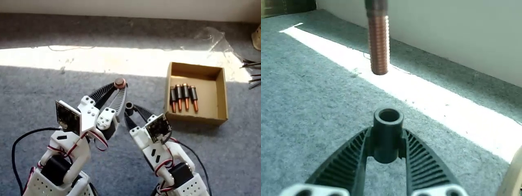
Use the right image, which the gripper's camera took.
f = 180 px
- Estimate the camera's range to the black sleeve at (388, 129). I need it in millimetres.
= 105
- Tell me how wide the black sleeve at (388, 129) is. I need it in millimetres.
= 18
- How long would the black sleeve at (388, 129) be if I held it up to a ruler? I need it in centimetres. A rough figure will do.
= 4
